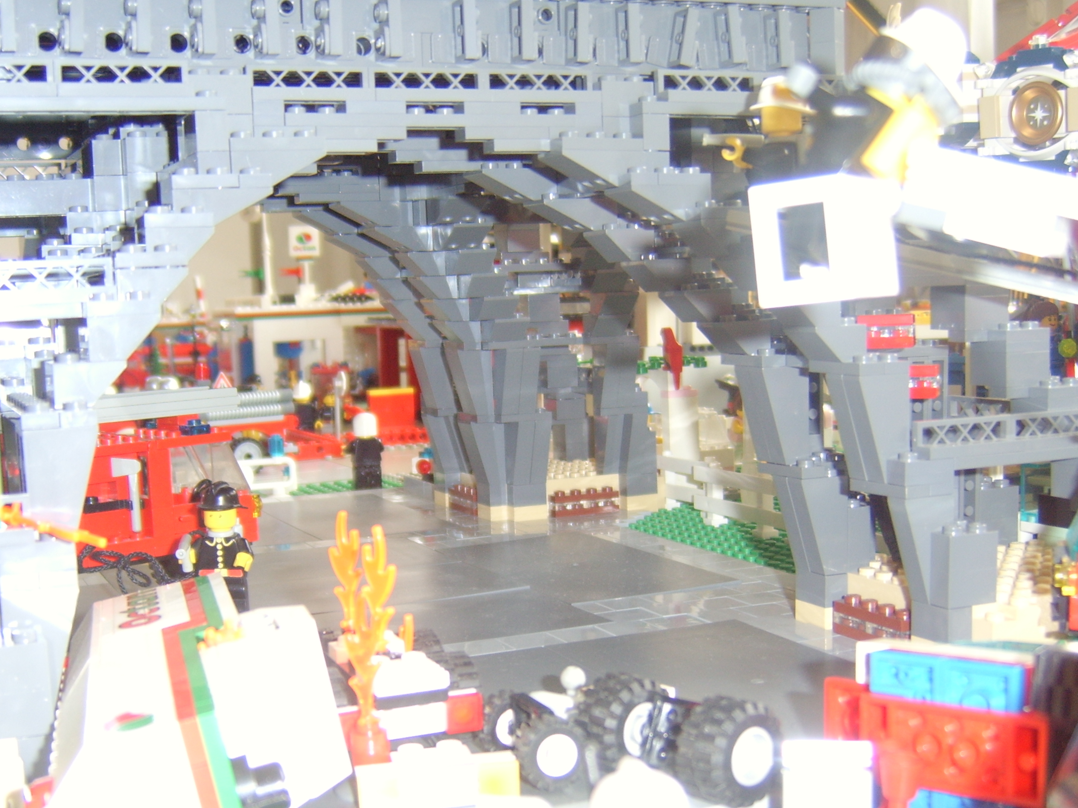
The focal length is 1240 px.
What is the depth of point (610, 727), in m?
0.260
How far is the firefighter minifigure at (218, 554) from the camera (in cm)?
37.9
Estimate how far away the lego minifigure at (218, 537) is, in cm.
37.9
